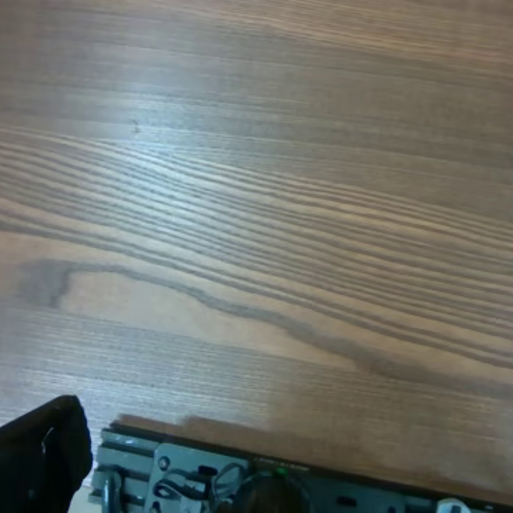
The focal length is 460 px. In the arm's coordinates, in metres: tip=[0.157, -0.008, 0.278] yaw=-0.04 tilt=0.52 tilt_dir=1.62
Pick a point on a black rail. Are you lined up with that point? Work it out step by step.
Black rail: at (281, 483)
Going straight down, the gripper lands at: (327, 320)
Gap right in the picture ≈ -0.033 m
Gap up in the picture ≈ -0.121 m
Picture right, in the arm's axes = (cos(yaw), sin(yaw)) = (cos(-0.04), sin(-0.04)) = (0.999, -0.040)
Picture up, in the arm's axes = (-sin(yaw), cos(yaw)) = (0.040, 0.999)
Move = gap right × picture right + gap up × picture up = -0.033 × (0.999, -0.040) + (-0.121) × (0.040, 0.999) = (-0.038, -0.120) m
New position = tip + move = (0.157, -0.008) + (-0.038, -0.120) = (0.119, -0.128) m
Distance to move = √((-0.038)² + (-0.120)²) = 0.126 m
Lined up (within 0.02 m)? 0.126 ≥ 0.02, so no
